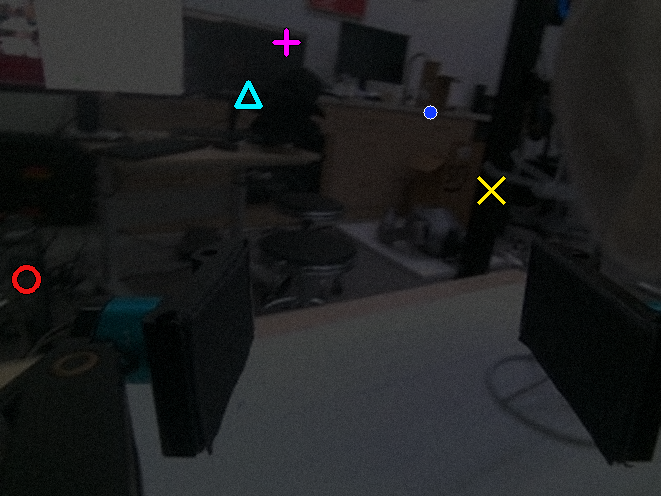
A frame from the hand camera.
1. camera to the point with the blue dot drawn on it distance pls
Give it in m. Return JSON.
{"estimate_m": 3.37}
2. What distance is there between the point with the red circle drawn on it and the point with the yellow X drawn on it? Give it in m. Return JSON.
{"estimate_m": 1.55}
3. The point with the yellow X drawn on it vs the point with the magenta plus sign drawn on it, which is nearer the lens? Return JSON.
{"estimate": "point with the yellow X drawn on it"}
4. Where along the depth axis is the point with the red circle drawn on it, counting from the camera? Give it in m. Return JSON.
{"estimate_m": 1.46}
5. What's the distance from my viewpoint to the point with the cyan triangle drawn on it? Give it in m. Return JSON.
{"estimate_m": 1.93}
